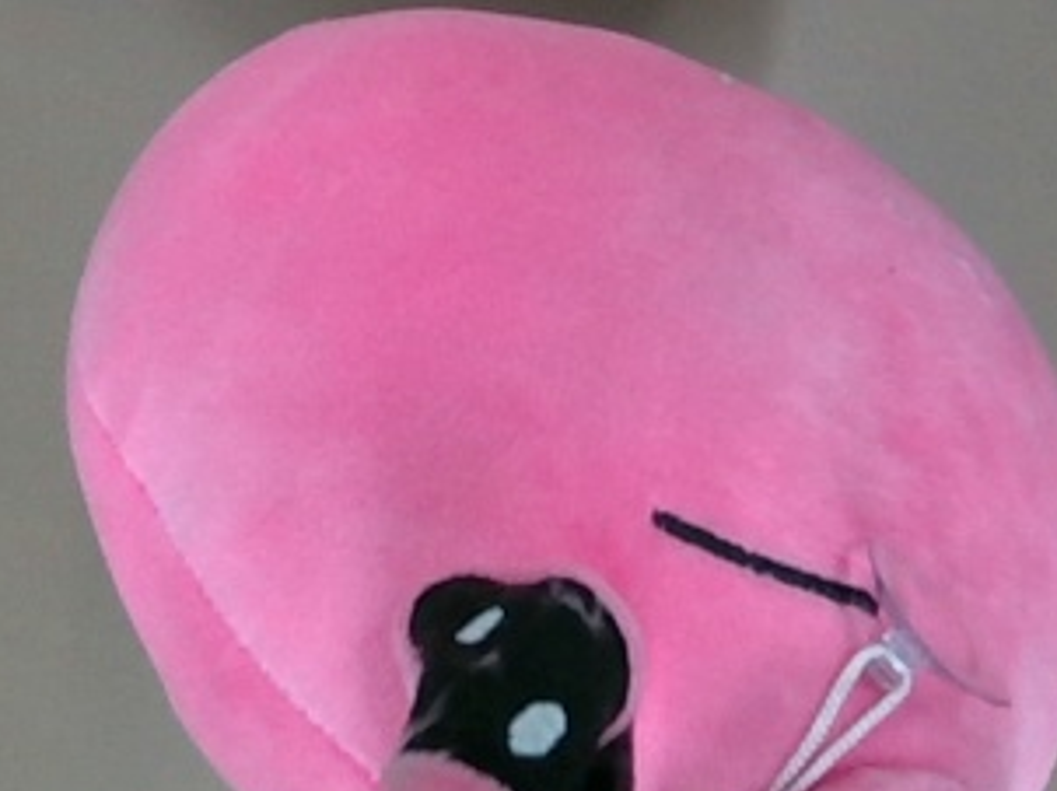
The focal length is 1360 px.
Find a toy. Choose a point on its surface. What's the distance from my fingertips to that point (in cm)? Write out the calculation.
Where the fingertips would meet: at (521, 775), depth ≈ 16.4 cm
Toy: at (526, 383), depth ≈ 17.0 cm
Forward = object depth − fingertip depth = 17.0 − 16.4 = 0.6 cm
Right of the fingertips ≈ 0.0 cm
Down from the fingertips ≈ -4.7 cm
Distance = √(forward² + right² + down²) = √(0.6² + 0.0² + (-4.7)²) = 4.7 cm
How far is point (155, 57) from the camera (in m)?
0.453
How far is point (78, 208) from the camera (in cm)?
47.0
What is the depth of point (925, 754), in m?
0.152
